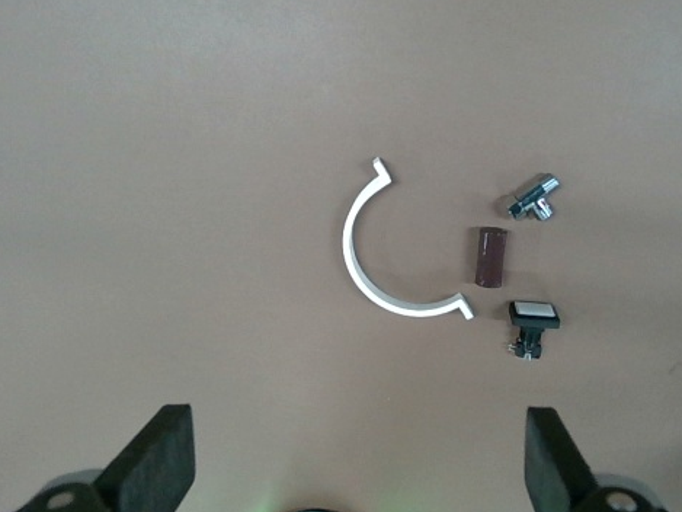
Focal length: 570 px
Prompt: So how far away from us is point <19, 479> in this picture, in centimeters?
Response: It's 76.6 cm away.

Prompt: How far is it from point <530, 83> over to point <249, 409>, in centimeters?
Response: roughly 49.0 cm

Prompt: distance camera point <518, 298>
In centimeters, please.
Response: Estimated at 61.6 cm.

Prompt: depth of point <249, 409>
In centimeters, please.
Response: The camera is 69.6 cm from point <249, 409>.

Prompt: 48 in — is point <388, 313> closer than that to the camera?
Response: yes

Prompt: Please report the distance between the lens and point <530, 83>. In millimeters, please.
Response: I'd say 555 mm.

